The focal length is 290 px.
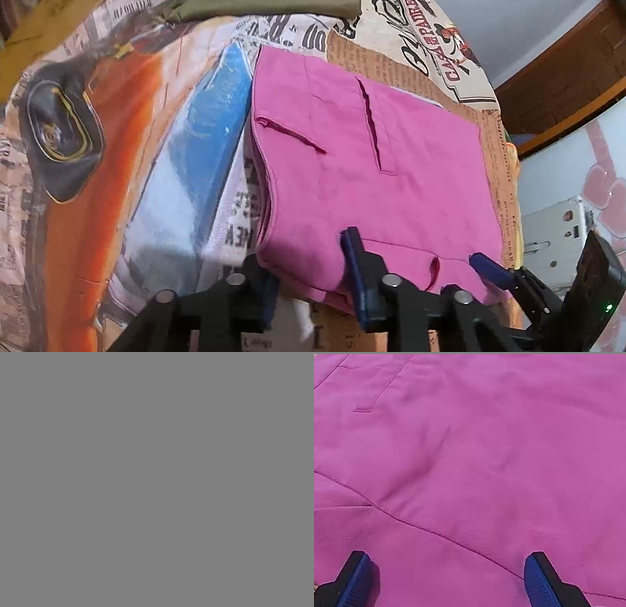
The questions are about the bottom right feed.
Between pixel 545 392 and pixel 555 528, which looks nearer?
pixel 555 528

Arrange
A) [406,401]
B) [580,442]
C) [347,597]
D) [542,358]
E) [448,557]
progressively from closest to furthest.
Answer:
1. [347,597]
2. [448,557]
3. [580,442]
4. [406,401]
5. [542,358]

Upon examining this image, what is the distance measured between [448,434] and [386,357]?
0.355 feet

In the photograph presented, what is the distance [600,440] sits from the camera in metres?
0.16

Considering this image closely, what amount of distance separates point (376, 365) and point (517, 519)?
164 mm

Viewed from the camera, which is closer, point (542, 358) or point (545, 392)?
point (545, 392)

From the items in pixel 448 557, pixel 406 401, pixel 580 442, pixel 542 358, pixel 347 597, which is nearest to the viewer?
pixel 347 597

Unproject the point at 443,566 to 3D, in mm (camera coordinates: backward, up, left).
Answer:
(-113, -35, 10)

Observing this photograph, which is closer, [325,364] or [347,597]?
[347,597]

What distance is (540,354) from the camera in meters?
0.22

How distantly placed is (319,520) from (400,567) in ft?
0.15

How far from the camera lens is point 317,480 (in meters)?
0.14

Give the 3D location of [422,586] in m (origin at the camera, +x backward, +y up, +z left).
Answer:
(-0.107, -0.041, 0.018)

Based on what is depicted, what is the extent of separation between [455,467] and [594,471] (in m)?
0.07

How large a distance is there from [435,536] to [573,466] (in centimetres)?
8.0

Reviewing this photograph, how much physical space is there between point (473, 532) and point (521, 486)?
0.04 meters

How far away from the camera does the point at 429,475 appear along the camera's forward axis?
143mm

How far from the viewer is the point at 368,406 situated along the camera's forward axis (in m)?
0.18

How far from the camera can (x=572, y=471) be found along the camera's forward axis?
14.5 cm

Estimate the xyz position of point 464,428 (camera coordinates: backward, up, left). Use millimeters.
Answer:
(-165, 29, 3)

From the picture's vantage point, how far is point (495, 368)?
0.20 metres

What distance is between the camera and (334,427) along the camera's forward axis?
16.4 centimetres

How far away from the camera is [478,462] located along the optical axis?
0.15 metres
